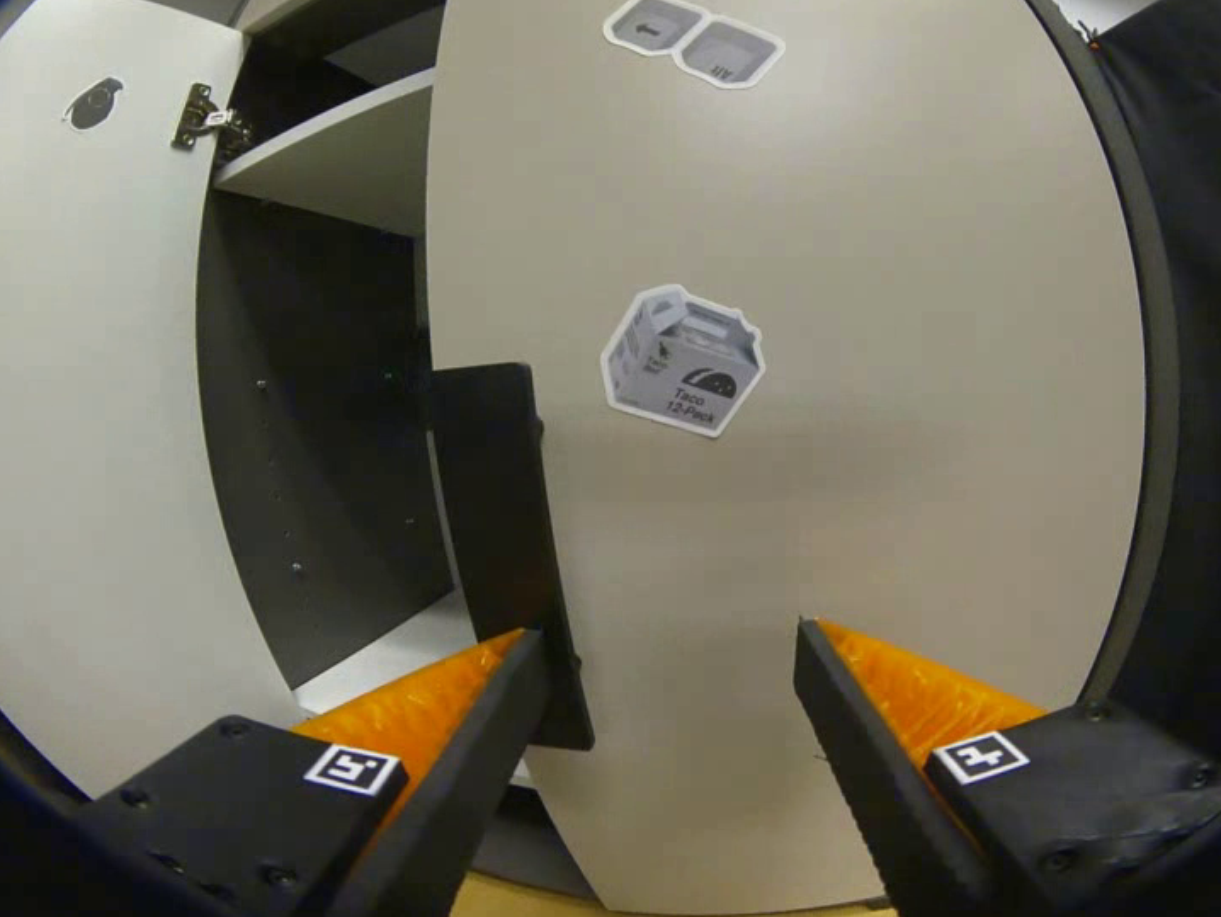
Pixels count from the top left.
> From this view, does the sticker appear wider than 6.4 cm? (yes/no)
No
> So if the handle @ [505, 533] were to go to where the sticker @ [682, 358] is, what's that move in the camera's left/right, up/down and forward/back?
4.7 cm right, 5.3 cm up and 2.0 cm forward
